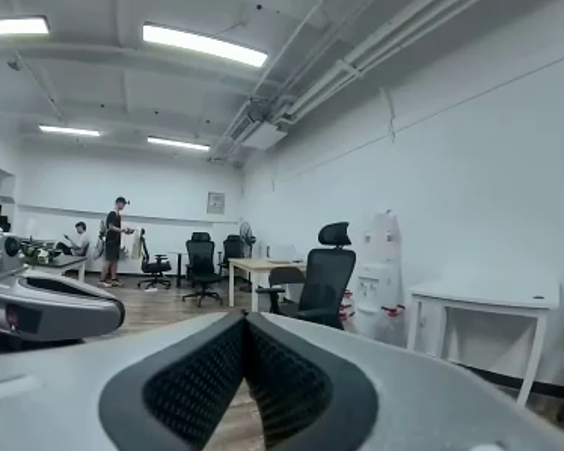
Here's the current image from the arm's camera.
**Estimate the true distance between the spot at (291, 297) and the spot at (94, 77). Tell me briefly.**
Best guess: 4.7 m.

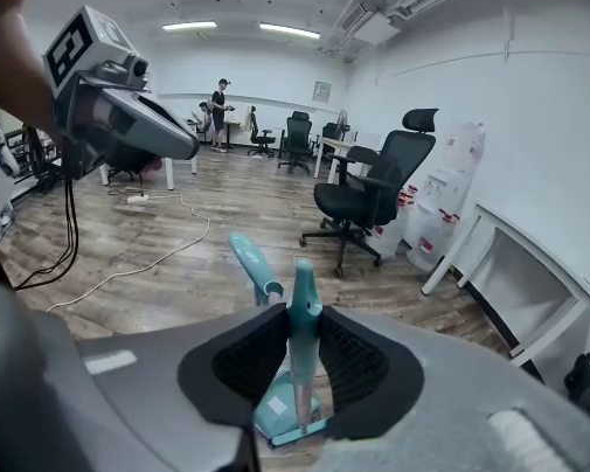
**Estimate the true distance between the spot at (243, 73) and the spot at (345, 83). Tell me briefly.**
Best guess: 2.7 m.

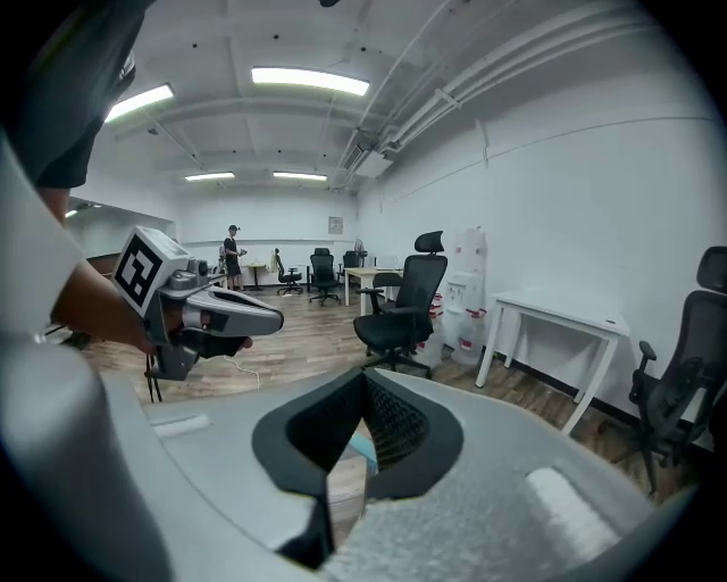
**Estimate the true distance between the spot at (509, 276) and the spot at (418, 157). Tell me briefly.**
Best guess: 2.3 m.

